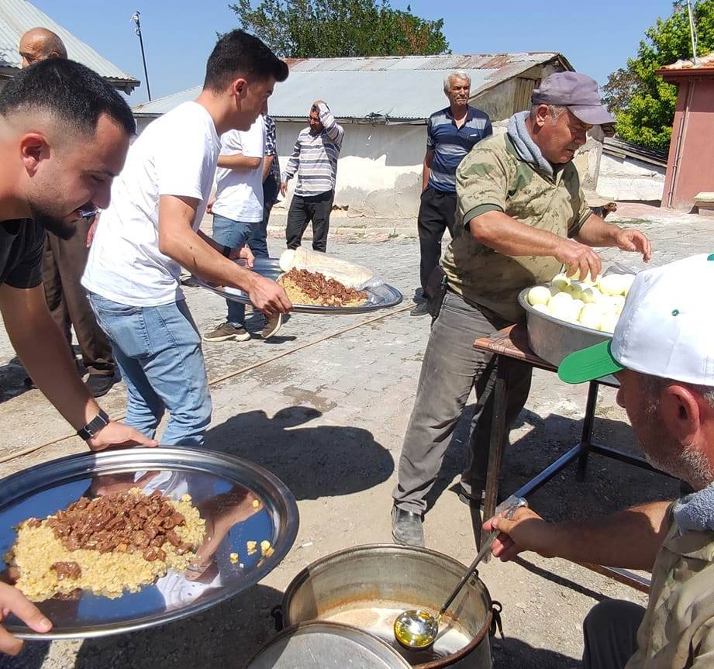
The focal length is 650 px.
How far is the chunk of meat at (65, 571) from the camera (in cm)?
171.9
